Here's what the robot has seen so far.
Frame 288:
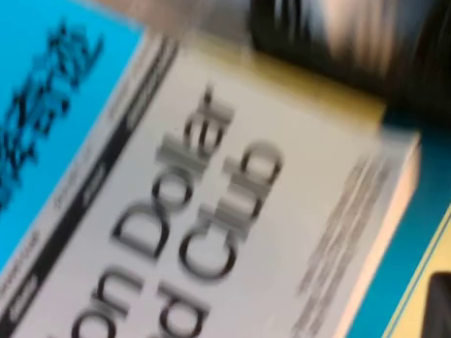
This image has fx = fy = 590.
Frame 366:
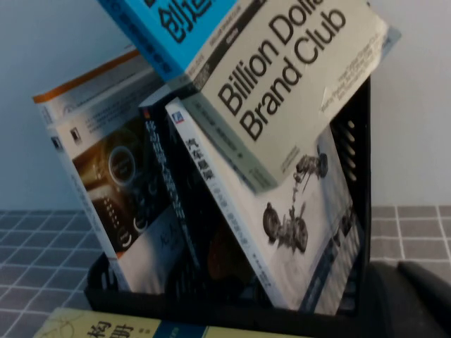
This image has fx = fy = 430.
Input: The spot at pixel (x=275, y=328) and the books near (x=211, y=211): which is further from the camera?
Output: the books near (x=211, y=211)
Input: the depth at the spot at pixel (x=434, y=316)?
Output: ~8.8 cm
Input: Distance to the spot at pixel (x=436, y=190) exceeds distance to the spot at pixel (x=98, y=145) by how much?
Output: ~18.6 cm
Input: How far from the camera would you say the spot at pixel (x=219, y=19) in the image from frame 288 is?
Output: ~38.5 cm
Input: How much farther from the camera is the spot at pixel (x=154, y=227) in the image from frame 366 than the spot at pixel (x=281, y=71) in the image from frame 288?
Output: 14.7 cm
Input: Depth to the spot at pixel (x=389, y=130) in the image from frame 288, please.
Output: ~26.8 cm
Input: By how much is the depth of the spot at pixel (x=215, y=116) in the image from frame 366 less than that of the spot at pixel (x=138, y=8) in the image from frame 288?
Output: 12.2 cm
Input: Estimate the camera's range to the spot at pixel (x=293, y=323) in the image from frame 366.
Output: ~33.9 cm
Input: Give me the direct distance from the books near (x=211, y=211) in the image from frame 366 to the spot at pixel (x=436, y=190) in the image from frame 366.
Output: ~31.6 cm
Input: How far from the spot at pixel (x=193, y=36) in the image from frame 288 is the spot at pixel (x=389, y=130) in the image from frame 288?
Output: ~16.7 cm
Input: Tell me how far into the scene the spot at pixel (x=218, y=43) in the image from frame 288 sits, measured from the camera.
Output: ~37.9 cm
